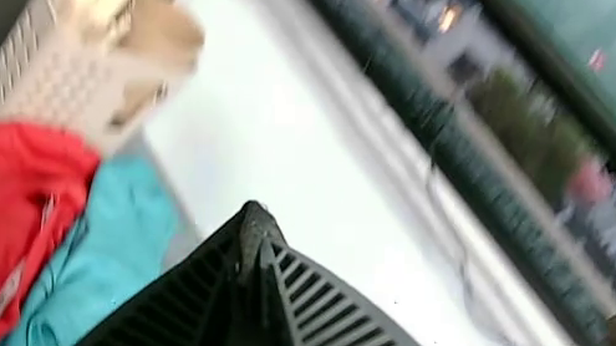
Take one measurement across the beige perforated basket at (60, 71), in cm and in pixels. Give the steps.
Real span: about 15.3 cm
Edges: (4, 43), (181, 82)
Span in pixels = sqrt((181 - 4)^2 + (82 - 43)^2) = 181 px
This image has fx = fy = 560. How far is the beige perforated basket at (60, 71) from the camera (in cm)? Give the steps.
Distance = focal length * real span / span in pixels = 560 * 15.3 / 181 = 47.3 cm
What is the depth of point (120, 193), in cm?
52.5
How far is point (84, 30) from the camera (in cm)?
43.1
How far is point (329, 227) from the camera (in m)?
0.551
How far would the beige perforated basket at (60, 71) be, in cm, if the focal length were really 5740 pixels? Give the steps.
Distance = focal length * real span / span in pixels = 5740 * 15.3 / 181 = 485.2 cm
